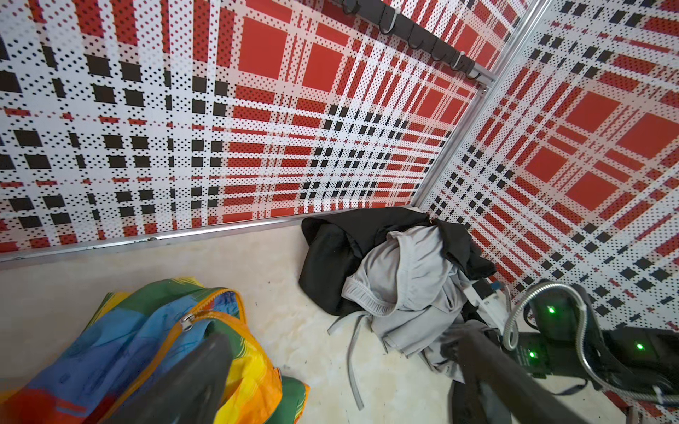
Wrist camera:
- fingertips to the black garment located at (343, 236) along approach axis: 396 mm
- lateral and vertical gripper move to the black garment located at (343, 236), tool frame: right by 3 mm, then down by 204 mm
